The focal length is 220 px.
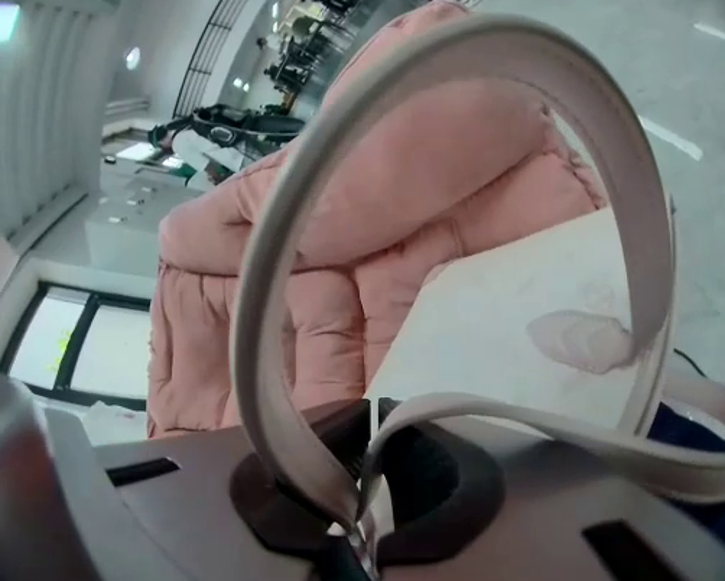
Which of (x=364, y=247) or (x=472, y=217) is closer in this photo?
(x=472, y=217)

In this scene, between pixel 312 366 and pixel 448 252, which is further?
pixel 312 366

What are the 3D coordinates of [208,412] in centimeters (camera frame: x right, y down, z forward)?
(-34.0, 26.4, 39.0)

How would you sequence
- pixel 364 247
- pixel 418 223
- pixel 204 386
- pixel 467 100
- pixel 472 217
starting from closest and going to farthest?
1. pixel 467 100
2. pixel 472 217
3. pixel 418 223
4. pixel 364 247
5. pixel 204 386

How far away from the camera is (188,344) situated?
406 millimetres

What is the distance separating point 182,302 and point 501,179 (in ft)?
2.022

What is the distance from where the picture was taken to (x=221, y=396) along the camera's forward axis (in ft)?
1.349

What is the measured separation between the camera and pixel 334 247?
1.160ft

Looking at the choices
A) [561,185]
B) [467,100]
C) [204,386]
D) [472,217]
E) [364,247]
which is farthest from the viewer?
[204,386]

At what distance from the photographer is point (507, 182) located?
0.604 ft

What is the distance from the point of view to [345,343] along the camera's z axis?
1.389 ft

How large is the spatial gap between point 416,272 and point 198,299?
469 millimetres

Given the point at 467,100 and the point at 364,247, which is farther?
the point at 364,247

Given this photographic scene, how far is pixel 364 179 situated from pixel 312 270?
26.0 cm

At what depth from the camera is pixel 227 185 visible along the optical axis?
360 mm

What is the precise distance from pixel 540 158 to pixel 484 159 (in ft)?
0.197

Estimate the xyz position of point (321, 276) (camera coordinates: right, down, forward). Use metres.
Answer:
(-0.082, -0.027, 0.432)

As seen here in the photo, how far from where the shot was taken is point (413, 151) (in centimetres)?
17.5

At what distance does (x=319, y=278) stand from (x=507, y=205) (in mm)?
340

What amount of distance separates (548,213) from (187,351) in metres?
0.645

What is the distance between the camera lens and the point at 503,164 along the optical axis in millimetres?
169

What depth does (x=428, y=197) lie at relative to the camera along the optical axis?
0.718 feet

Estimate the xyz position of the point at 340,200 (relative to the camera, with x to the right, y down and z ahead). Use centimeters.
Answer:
(-2.7, -10.6, 24.8)
